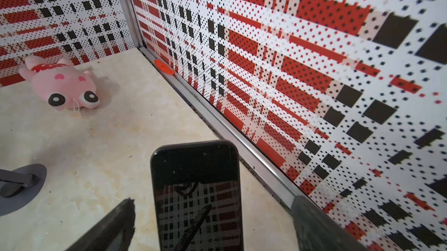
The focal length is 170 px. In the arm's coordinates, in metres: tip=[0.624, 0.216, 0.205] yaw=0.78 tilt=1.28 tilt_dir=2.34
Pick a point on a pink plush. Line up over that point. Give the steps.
Pink plush: pixel (60, 85)
Spot straight below the gripper: (208, 242)
Offset right in the picture ≈ -0.324 m
Offset up in the picture ≈ 0.273 m
Picture right, in the arm's axes = (cos(yaw), sin(yaw)) = (cos(0.78), sin(0.78)) = (0.711, 0.703)
Picture up, in the arm's axes = (-sin(yaw), cos(yaw)) = (-0.703, 0.711)
Move = offset right · picture right + offset up · picture up = -0.324 · (0.711, 0.703) + 0.273 · (-0.703, 0.711) = (-0.422, -0.034) m
New position = tip + move = (0.624, 0.216) + (-0.422, -0.034) = (0.202, 0.182) m
Distance to move = √((-0.422)² + (-0.034)²) = 0.423 m
Already lined up (within 0.02 m)? 0.423 ≥ 0.02, so no
